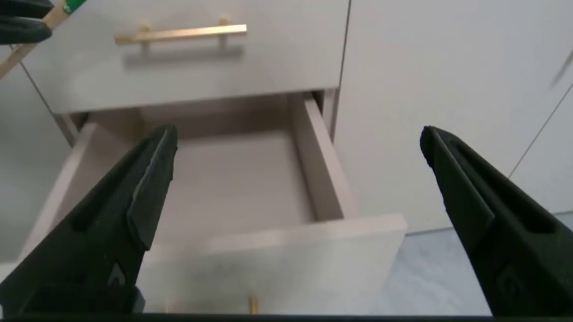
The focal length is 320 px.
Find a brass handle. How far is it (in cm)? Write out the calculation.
Pixel: (145, 37)
Endpoints: (114, 37), (246, 28)
Size in the image = sqrt((246 - 114)^2 + (37 - 28)^2) = 132 px
Physical size ≈ 14.1 cm
Depth = focal length * physical size / size in the image = 320 * 14.1 / 132 = 34.2 cm
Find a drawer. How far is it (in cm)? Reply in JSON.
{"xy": [92, 75], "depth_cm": 38.9}
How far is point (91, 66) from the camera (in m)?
0.38
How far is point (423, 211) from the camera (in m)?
0.70
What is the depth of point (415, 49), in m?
0.42
